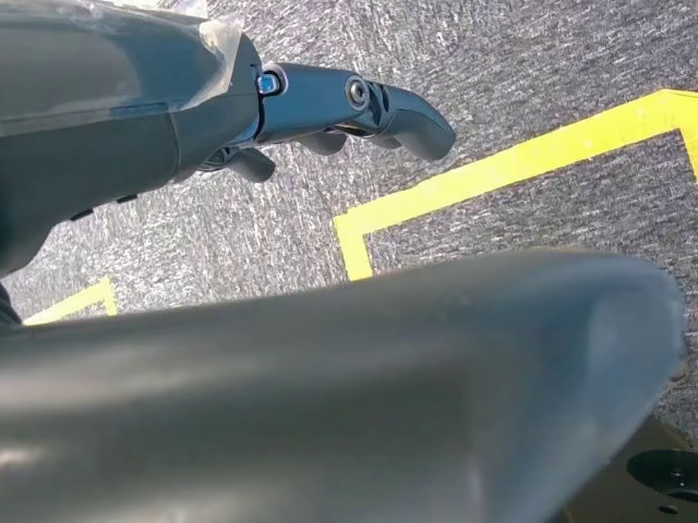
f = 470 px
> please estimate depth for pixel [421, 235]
525mm.
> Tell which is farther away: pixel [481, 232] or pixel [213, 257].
The farther one is pixel [213, 257].
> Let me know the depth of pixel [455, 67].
About 494mm.
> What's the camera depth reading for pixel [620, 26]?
The camera is 416mm from pixel [620, 26].
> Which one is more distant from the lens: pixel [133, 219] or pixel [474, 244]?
Probably pixel [133, 219].
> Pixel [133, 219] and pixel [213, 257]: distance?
About 205mm, straight-line.
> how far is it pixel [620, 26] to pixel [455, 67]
Roughly 148mm.
